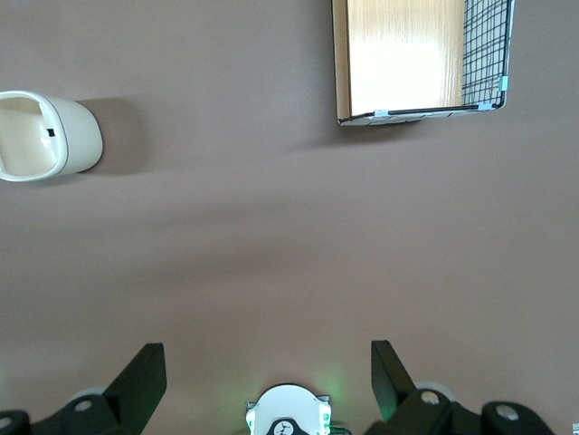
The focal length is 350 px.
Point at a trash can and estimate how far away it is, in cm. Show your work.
Location: (51, 138)
Edges: (51, 97), (51, 177)
Size in the image = 177 - 97 = 80 px
True size: about 11.9 cm
Depth = focal length * true size / size in the image = 350 * 11.9 / 80 = 52.1 cm
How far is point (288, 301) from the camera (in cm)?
72.8
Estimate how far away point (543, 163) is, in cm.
66.5
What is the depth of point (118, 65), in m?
0.618
